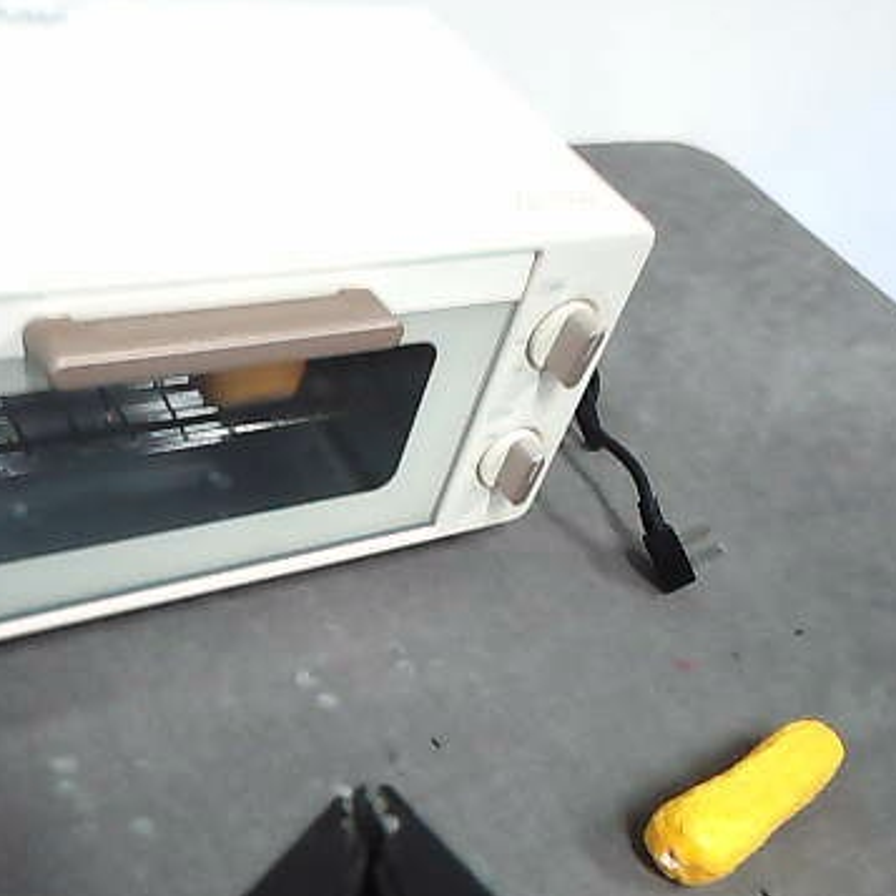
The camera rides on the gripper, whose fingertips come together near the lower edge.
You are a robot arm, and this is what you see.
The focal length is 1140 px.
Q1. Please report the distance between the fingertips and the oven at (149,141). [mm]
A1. roughly 381 mm

